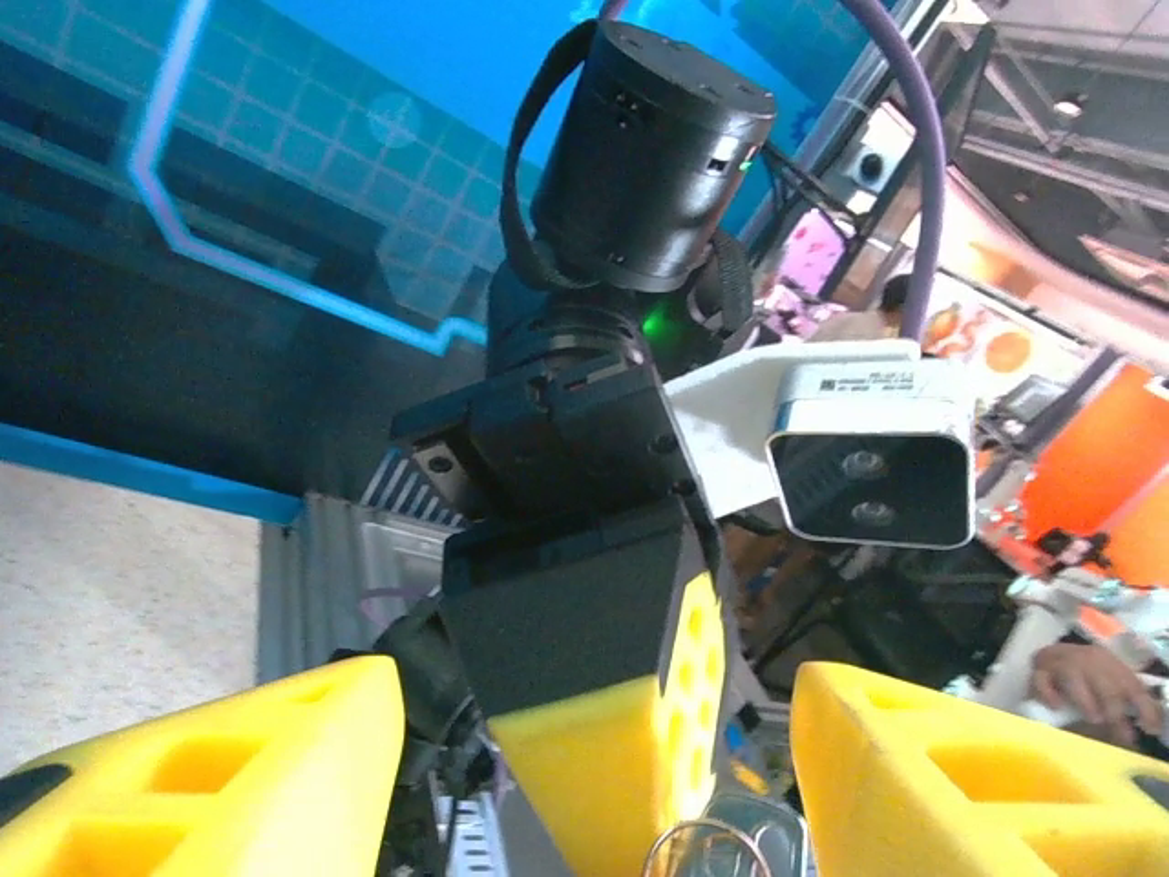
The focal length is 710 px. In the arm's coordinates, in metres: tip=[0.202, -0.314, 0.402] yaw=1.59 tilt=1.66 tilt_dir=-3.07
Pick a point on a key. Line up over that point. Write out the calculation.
Key: pixel (707, 850)
Where the gripper would land: below the image
Gap right in the image: about 0.044 m
Gap up in the image: about 0.021 m
Image right, in the arm's axes = (cos(yaw), sin(yaw)) = (cos(1.59), sin(1.59)) = (-0.019, 1.000)
Image up, in the arm's axes = (-sin(yaw), cos(yaw)) = (-1.000, -0.019)
Move = gap right * image right + gap up * image up = 0.044 * (-0.019, 1.000) + 0.021 * (-1.000, -0.019) = (-0.022, 0.044) m
Goal = tip + move = (0.202, -0.314) + (-0.022, 0.044) = (0.180, -0.270) m
Length of the move = sqrt((-0.022)^2 + 0.044^2) = 0.049 m
Lined up already (within 0.02 m)? 0.049 >= 0.02, so no
